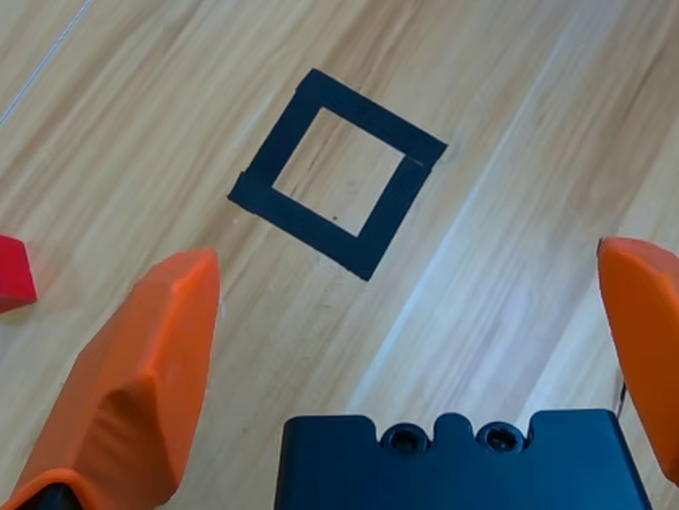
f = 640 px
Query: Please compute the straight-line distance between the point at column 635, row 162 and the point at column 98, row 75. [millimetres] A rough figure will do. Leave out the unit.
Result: 353
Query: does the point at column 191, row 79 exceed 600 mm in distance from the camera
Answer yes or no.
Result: no
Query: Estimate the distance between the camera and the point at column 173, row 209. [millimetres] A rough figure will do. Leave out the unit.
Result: 406
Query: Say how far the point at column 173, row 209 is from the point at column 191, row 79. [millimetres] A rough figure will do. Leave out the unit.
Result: 87
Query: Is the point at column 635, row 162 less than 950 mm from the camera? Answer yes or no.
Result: yes
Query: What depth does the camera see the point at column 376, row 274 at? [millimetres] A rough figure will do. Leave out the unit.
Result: 396
